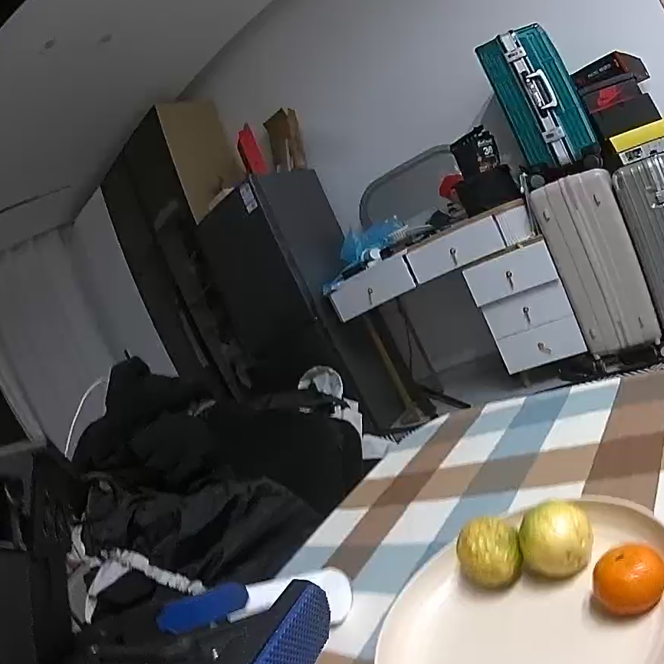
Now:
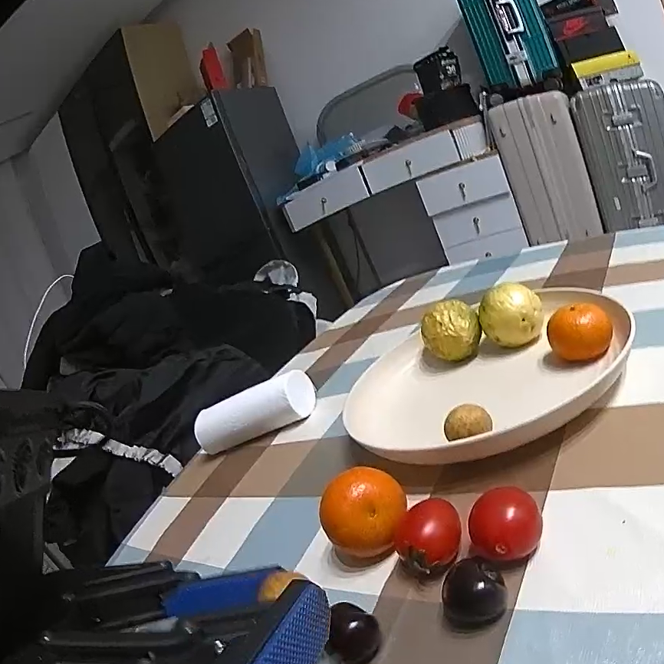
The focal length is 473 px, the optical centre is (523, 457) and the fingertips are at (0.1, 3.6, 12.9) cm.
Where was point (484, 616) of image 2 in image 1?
out of view
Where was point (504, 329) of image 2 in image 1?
[548, 564]
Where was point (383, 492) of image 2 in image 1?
out of view
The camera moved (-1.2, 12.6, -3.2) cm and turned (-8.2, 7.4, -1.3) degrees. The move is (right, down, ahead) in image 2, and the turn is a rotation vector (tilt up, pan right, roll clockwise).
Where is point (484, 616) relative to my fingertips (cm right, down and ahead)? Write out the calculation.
Match in image 1: out of view, so can't triangulate
Depth ≈ 18.1 cm
Right of the camera ≈ -1.5 cm
Down from the camera ≈ 6.3 cm
Offset = (right, down, depth) - fingertips = (-1.5, 6.3, 18.1) - (0.1, 3.6, 12.9) = (-1.6, 2.7, 5.2) cm
If I closed now, would that point be between the fingertips? no
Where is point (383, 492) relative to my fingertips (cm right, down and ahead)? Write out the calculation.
Match in image 1: out of view, so can't triangulate
Depth ≈ 22.8 cm
Right of the camera ≈ -7.0 cm
Down from the camera ≈ 1.7 cm
Offset = (right, down, depth) - fingertips = (-7.0, 1.7, 22.8) - (0.1, 3.6, 12.9) = (-7.1, -1.9, 9.9) cm
If I closed now, would that point be between the fingertips? no
